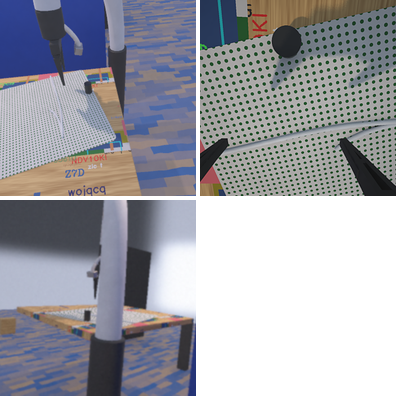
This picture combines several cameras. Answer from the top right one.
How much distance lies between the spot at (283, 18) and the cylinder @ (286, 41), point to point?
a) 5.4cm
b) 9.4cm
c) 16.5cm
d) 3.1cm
a) 5.4cm
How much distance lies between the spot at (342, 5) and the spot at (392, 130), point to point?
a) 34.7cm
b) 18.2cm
b) 18.2cm
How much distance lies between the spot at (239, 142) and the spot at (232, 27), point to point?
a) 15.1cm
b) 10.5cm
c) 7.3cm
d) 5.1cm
a) 15.1cm
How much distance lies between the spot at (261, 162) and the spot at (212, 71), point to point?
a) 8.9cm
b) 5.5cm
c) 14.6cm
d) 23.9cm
c) 14.6cm
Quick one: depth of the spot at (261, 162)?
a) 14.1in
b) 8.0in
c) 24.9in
b) 8.0in
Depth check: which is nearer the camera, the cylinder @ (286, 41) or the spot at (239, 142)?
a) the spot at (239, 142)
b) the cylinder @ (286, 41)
b) the cylinder @ (286, 41)
